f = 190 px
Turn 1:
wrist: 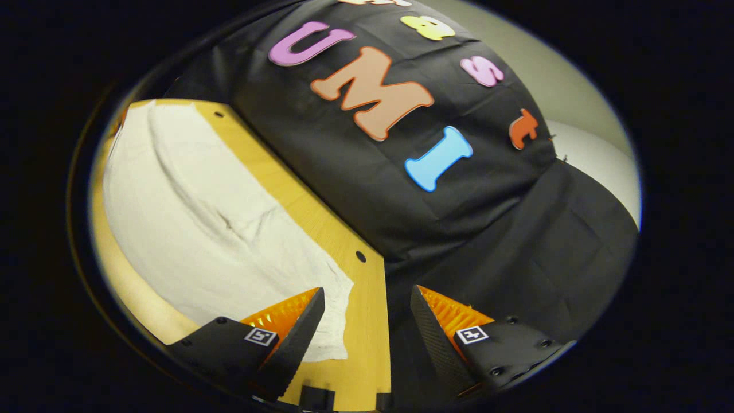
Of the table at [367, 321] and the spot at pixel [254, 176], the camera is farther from the spot at pixel [254, 176].
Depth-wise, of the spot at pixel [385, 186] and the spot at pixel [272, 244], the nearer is the spot at pixel [272, 244].
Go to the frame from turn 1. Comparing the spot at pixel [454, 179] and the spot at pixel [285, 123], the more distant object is the spot at pixel [454, 179].
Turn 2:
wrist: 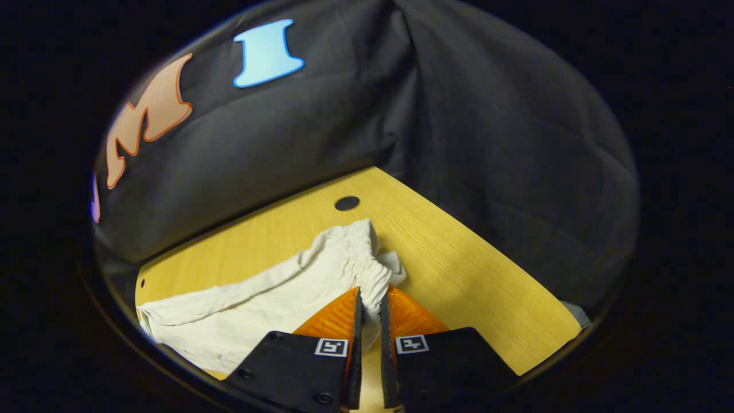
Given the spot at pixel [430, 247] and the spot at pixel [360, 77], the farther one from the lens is the spot at pixel [360, 77].
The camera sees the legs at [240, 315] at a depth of 15.8 centimetres.
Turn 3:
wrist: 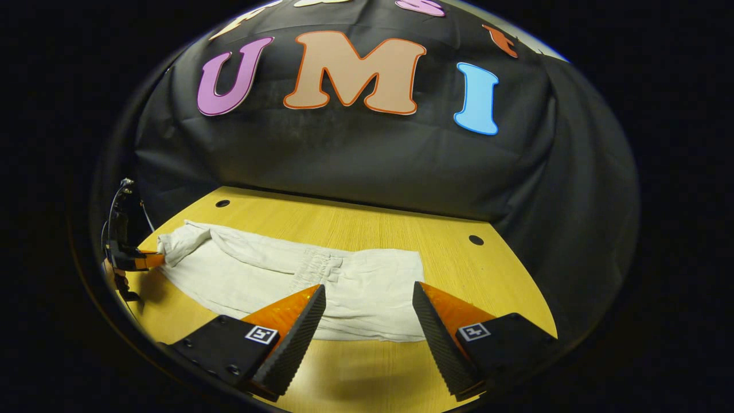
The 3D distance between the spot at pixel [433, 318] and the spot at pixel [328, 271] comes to 24.6 centimetres.
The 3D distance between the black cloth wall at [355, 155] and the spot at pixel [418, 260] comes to 36.6 centimetres.
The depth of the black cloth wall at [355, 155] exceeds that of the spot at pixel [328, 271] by 20.7 centimetres.
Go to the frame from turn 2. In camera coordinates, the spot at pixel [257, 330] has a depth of 14.2 centimetres.
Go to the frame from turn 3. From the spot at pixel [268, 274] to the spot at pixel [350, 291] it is 16.0 centimetres.
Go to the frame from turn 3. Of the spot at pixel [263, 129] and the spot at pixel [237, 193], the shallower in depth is the spot at pixel [263, 129].
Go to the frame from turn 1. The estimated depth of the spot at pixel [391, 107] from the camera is 55.2 centimetres.
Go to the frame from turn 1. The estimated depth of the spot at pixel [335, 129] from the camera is 60.6 centimetres.
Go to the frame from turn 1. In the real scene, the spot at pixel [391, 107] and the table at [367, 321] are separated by 77.3 centimetres, point to point.
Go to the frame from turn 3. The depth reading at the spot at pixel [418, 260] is 36.1 centimetres.
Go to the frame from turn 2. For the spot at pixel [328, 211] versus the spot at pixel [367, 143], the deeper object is the spot at pixel [367, 143].
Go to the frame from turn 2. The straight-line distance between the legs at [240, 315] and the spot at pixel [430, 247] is 29.7 centimetres.
